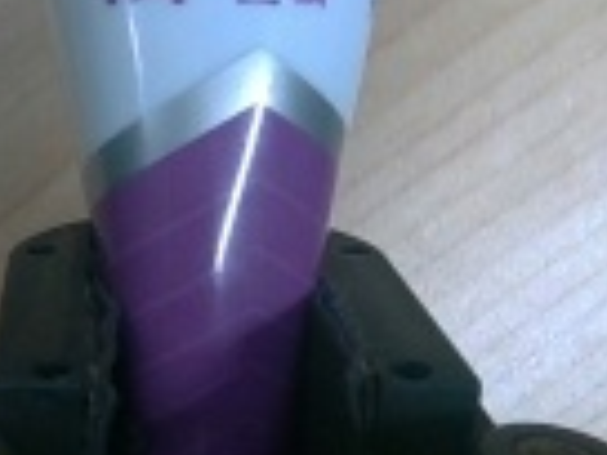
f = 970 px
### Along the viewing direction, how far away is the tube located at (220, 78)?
Estimated at 8.4 centimetres.

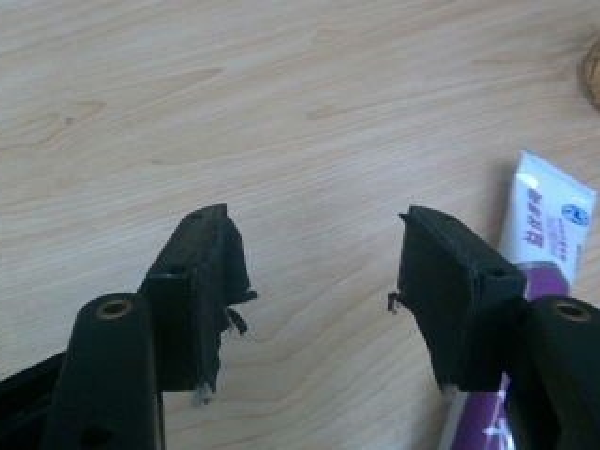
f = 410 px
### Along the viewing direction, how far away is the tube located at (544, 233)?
Estimated at 19.0 centimetres.

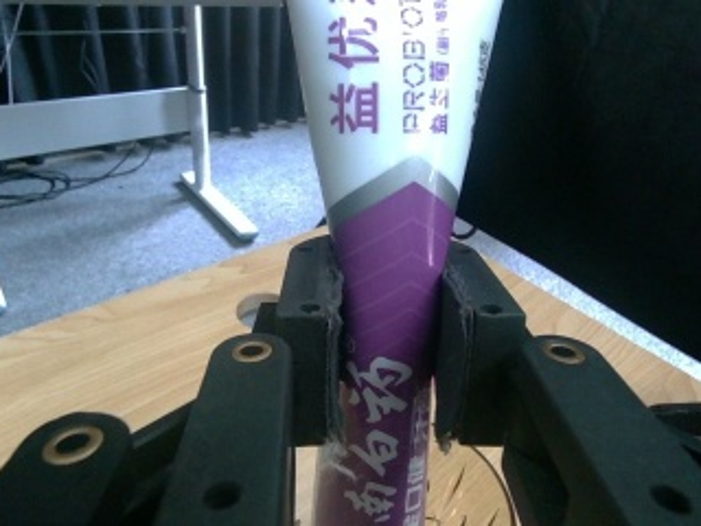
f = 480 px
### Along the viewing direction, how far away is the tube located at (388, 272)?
Estimated at 8.7 centimetres.

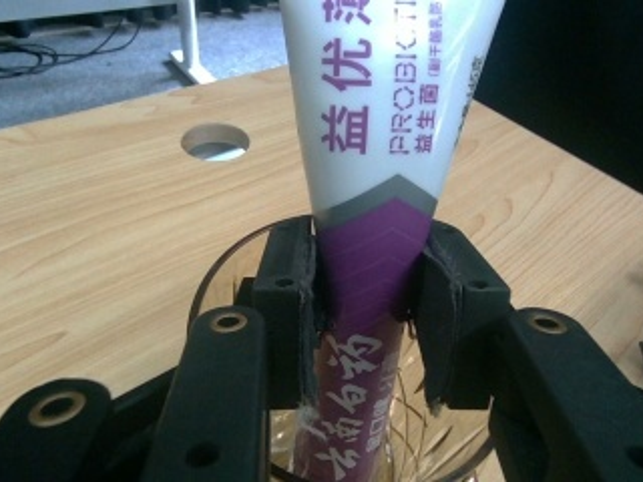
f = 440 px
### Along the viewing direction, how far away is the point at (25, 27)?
Estimated at 154.2 centimetres.

